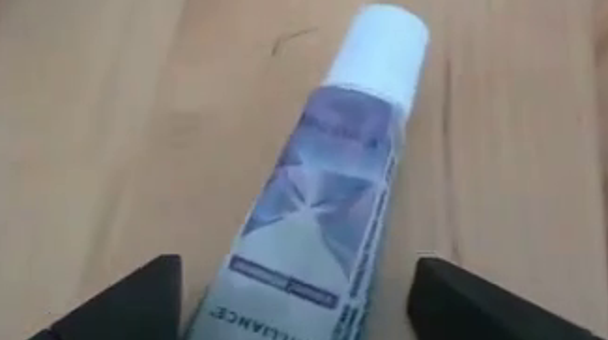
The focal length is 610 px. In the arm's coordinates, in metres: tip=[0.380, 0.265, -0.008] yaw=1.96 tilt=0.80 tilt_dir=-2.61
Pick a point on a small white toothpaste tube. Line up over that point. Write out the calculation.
Small white toothpaste tube: at (305, 217)
Going straight down, the gripper lands at: (312, 279)
Gap right in the image ~ 0.000 m
Gap up in the image ~ 0.006 m
Image right, in the arm's axes = (cos(yaw), sin(yaw)) = (cos(1.96), sin(1.96)) = (-0.379, 0.925)
Image up, in the arm's axes = (-sin(yaw), cos(yaw)) = (-0.925, -0.379)
Move = gap right * image right + gap up * image up = 0.000 * (-0.379, 0.925) + 0.006 * (-0.925, -0.379) = (-0.006, -0.002) m
New position = tip + move = (0.380, 0.265) + (-0.006, -0.002) = (0.374, 0.263) m
Distance to move = sqrt((-0.006)**2 + (-0.002)**2) = 0.006 m
Lined up already (within 0.02 m)? 0.006 < 0.02, so yes
